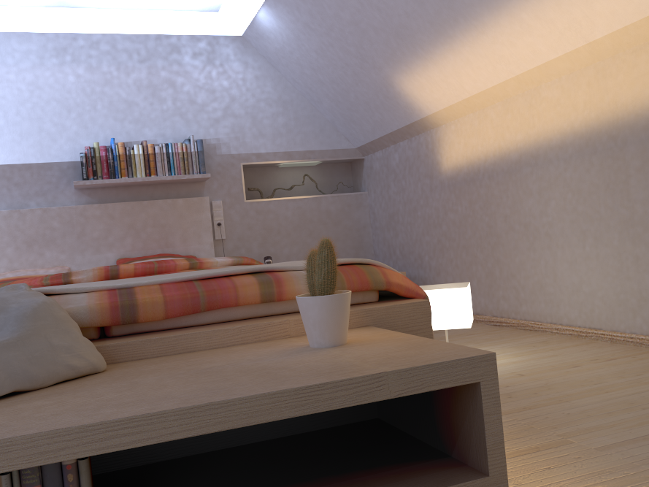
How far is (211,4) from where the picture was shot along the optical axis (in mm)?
4725

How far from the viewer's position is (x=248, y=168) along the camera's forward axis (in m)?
5.24

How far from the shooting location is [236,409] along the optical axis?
3.76ft

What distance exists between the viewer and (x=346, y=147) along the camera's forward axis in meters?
5.21

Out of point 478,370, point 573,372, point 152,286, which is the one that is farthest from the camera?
point 573,372

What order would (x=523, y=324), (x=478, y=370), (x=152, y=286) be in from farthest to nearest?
(x=523, y=324) > (x=152, y=286) > (x=478, y=370)

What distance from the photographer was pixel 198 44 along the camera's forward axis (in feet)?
15.9

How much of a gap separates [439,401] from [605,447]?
0.45m

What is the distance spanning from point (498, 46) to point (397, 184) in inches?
66.5

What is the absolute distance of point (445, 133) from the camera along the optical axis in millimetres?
4068

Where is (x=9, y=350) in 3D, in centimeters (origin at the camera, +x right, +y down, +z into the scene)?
(-69, 23, 141)

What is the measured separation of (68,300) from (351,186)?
3.91 metres

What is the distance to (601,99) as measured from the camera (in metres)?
2.85

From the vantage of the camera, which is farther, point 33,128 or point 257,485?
point 33,128

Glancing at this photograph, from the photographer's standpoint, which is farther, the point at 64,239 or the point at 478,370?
the point at 64,239

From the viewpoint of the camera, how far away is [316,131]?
16.8 ft

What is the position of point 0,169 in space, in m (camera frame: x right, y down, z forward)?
(-2.18, -0.50, 4.35)

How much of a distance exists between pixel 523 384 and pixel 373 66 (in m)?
2.44

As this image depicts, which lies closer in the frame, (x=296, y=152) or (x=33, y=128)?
(x=33, y=128)

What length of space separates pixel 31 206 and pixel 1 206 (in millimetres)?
185

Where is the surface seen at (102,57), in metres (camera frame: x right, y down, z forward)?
(-1.57, -1.32, 4.60)

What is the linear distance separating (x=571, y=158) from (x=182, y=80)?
293 cm

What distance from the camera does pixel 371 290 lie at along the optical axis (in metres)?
2.09
